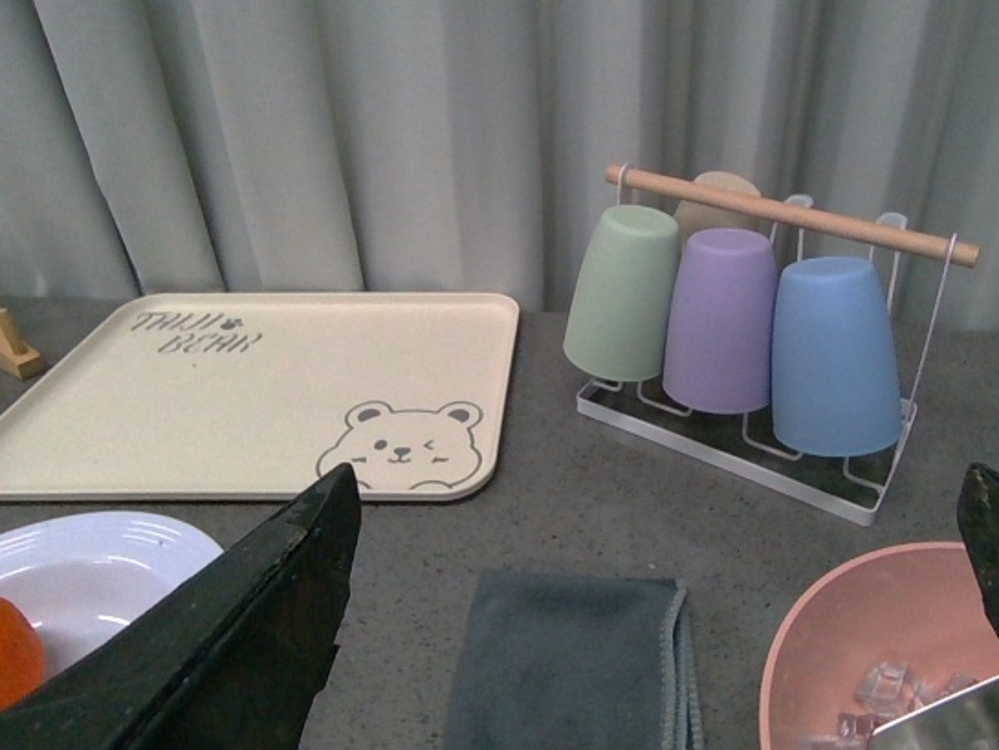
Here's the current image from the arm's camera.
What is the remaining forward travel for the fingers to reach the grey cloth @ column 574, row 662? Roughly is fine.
Close to 16 cm.

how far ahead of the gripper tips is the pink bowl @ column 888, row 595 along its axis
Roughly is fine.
15 cm or so.

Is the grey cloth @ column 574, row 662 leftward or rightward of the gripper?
Left, no doubt.

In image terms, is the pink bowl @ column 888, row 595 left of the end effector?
no

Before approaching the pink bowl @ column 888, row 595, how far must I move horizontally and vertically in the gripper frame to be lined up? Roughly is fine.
The gripper should go 13 cm to the right and 20 cm down.

